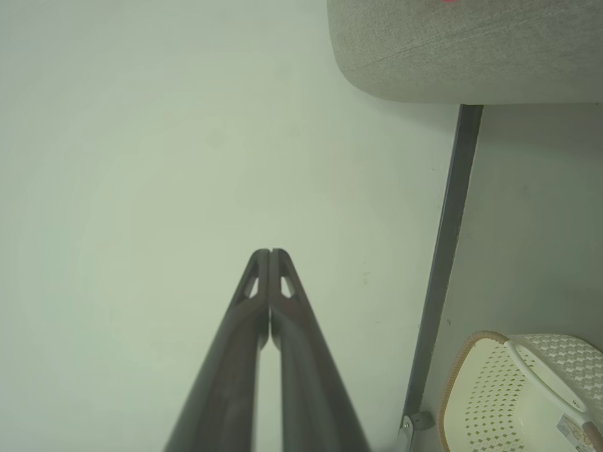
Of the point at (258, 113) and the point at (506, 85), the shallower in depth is the point at (506, 85).
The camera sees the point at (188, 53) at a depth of 500 millimeters.
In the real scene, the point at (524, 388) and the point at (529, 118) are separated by 475 millimeters, point to point.
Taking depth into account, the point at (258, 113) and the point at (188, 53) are 142 millimeters apart.
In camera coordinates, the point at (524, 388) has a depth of 543 millimeters.
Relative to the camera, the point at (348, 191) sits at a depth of 642 millimeters.
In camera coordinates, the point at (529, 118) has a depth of 552 millimeters.
